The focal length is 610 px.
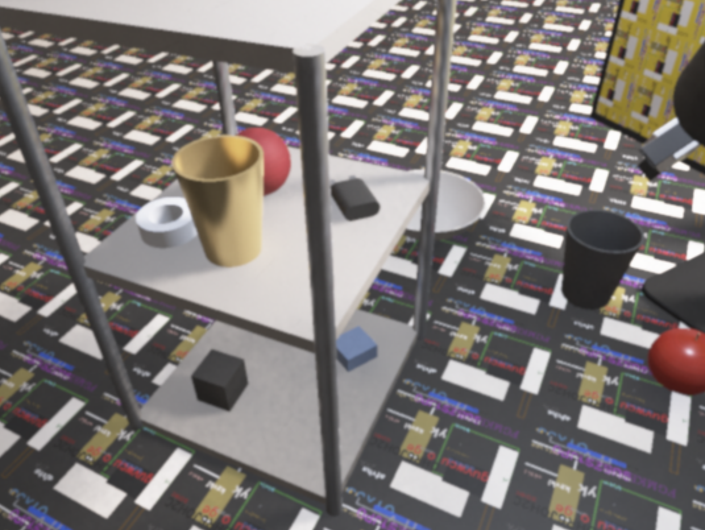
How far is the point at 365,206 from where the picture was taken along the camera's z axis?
1.874 ft

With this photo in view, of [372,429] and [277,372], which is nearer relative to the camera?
[372,429]

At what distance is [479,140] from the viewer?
1.177m

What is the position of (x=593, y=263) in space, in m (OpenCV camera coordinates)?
(0.294, -0.002, 0.763)

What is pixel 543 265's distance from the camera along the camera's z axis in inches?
35.08

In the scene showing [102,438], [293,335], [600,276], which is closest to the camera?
[293,335]

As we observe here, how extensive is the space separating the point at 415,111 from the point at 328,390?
0.911m

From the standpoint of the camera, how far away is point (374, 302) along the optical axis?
2.738 ft

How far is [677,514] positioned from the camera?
23.77 inches

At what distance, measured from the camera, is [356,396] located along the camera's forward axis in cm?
69.6

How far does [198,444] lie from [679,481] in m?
0.493

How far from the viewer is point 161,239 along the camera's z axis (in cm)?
54.2

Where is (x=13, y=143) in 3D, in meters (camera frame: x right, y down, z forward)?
(-0.676, -0.243, 1.198)

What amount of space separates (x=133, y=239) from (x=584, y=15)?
1571 millimetres

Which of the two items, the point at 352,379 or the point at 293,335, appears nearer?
the point at 293,335

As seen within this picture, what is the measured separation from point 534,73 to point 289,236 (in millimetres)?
1059

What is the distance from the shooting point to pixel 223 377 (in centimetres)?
66.2

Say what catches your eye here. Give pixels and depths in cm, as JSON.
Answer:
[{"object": "cup", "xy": [593, 265], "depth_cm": 76.6}, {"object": "charger", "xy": [355, 199], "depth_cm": 57.3}, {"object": "block", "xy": [355, 348], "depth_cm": 72.2}]
